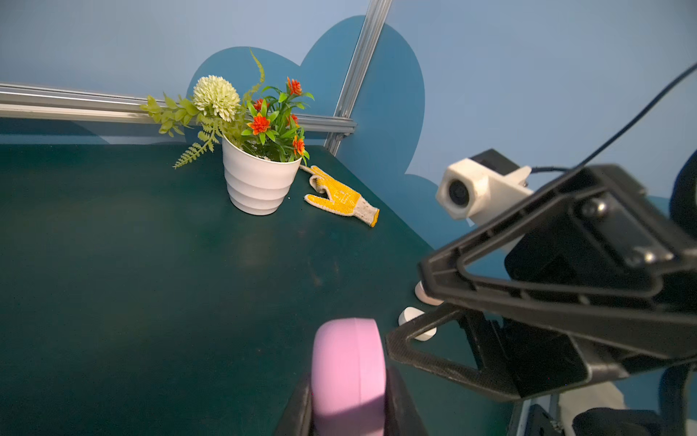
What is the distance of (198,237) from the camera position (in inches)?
14.56

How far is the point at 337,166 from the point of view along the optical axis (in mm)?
713

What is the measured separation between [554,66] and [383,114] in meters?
0.350

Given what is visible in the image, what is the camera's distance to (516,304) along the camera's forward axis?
0.292ft

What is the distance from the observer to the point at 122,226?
33.6 cm

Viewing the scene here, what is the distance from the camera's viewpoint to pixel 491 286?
0.301 feet

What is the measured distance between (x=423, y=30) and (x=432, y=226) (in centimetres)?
42.1

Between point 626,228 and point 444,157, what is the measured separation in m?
0.552

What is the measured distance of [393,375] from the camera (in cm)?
8.1

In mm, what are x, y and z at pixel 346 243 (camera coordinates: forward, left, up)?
(494, -7, -4)

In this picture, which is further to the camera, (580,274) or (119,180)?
(119,180)

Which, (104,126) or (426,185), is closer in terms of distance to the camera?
(104,126)

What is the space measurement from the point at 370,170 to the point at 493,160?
568mm

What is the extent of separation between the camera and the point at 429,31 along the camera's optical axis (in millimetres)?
537

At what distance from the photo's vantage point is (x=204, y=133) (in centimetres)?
32.3

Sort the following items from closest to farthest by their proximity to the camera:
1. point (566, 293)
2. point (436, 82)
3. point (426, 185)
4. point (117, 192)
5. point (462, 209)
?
point (566, 293) < point (462, 209) < point (117, 192) < point (436, 82) < point (426, 185)

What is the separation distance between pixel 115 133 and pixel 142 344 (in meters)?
0.374

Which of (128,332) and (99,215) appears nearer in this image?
(128,332)

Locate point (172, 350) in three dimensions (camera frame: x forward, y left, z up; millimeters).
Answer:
(263, 184, -108)

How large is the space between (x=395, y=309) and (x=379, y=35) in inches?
24.12

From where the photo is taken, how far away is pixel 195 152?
330 mm

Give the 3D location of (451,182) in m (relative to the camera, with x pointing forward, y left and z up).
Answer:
(0.182, -0.081, 0.041)

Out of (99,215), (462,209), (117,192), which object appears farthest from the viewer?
(117,192)
